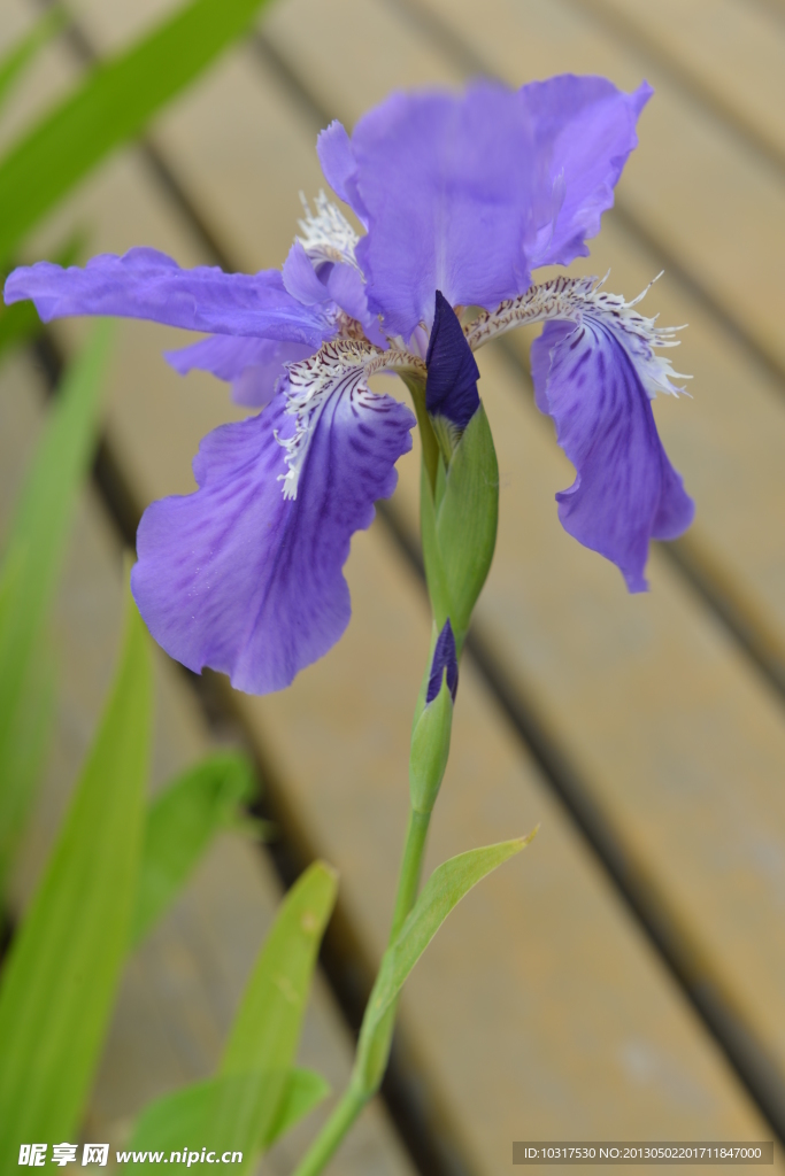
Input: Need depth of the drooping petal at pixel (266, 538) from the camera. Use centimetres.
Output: 28.1
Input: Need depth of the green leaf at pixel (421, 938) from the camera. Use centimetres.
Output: 29.2
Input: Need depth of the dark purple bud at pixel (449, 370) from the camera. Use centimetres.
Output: 28.1
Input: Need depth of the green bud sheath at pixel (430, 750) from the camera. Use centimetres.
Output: 29.5
